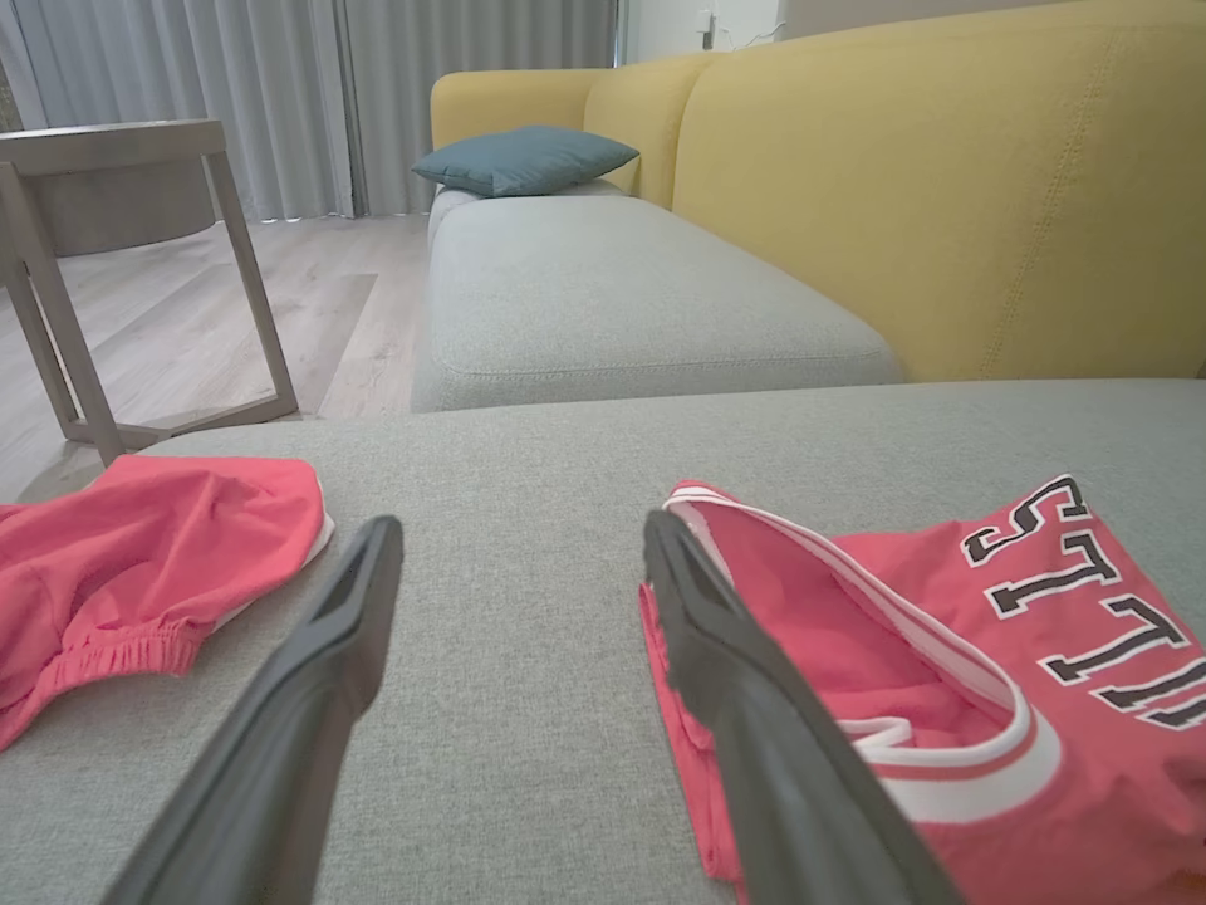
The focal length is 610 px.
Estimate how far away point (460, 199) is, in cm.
165.6
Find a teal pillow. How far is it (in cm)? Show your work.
Pixel: (539, 159)
Endpoints: (414, 165), (635, 156)
Size in pixels = √((635 − 414)² + (165 − 156)²) = 221 px
Actual size ≈ 63.8 cm
Depth = focal length × actual size ÷ size in pixels = 610 × 63.8 ÷ 221 = 176.1 cm
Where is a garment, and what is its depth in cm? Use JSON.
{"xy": [1148, 764], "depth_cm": 16.2}
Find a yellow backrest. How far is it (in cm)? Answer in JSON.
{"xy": [1008, 171], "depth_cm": 59.1}
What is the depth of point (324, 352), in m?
1.65
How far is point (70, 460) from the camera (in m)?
1.18
